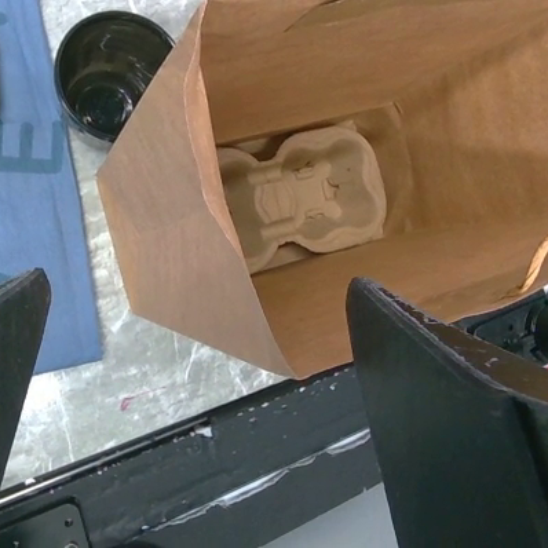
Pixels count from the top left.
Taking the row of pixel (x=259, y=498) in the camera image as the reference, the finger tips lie above it.
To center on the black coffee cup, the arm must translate left.
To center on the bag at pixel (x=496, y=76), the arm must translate right.
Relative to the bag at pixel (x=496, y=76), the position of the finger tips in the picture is lower.
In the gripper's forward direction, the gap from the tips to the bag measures 23.2 centimetres.
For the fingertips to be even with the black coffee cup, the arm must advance 28.2 centimetres.
